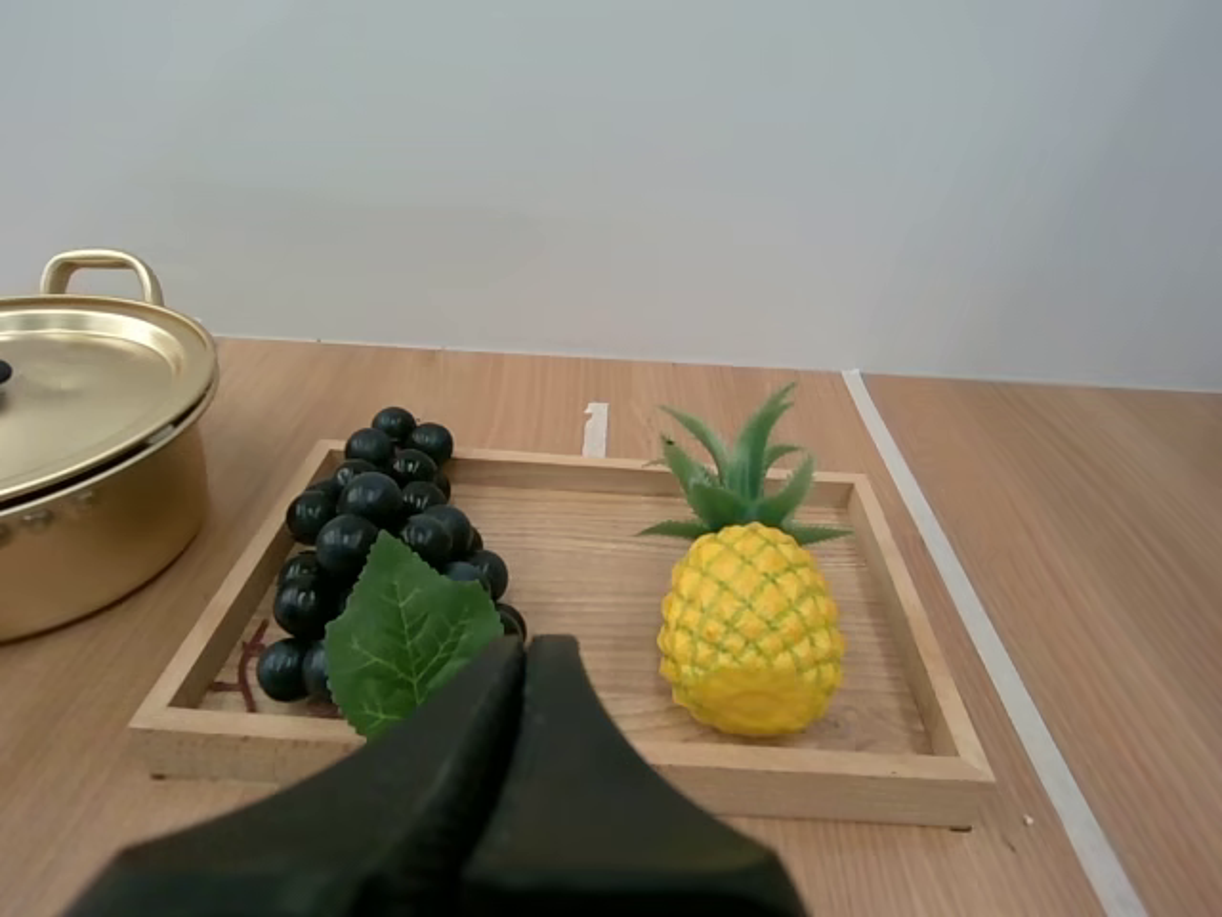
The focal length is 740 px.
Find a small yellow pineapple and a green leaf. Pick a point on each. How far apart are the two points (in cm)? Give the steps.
Small yellow pineapple: at (751, 621), depth ~ 21.7 cm
Green leaf: at (409, 629), depth ~ 22.0 cm
Offset in the image plane ~ 10.1 cm
Depth offset = 22.0 - 21.7 = 0.3 cm
Straight-line distance = sqrt(offset in the image plane**2 + depth offset**2) = sqrt(10.1**2 + 0.3**2) = 10.1 cm
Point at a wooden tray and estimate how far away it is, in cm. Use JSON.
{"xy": [592, 616], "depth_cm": 28.9}
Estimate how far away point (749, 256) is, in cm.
44.9
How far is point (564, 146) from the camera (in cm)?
41.5
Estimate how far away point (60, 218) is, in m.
0.45
